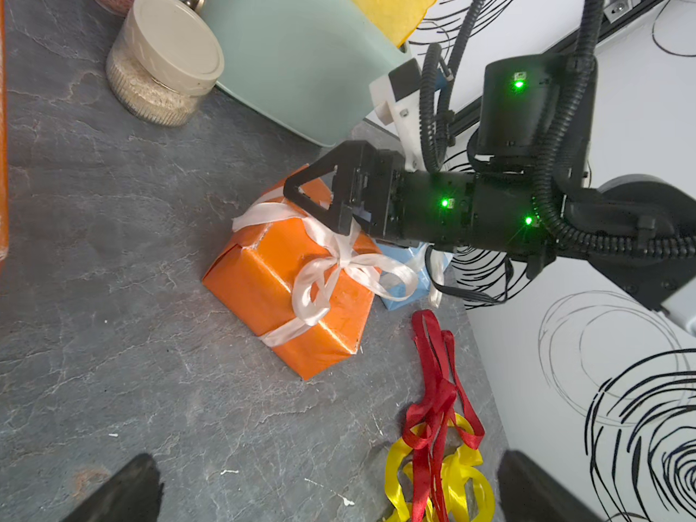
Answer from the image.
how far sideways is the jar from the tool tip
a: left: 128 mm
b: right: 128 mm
a
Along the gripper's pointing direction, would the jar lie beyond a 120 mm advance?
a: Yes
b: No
a
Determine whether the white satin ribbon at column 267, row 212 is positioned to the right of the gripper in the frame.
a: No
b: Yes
a
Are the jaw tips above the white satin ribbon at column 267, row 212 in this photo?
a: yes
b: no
b
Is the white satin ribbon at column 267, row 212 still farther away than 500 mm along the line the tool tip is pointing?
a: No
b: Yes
a
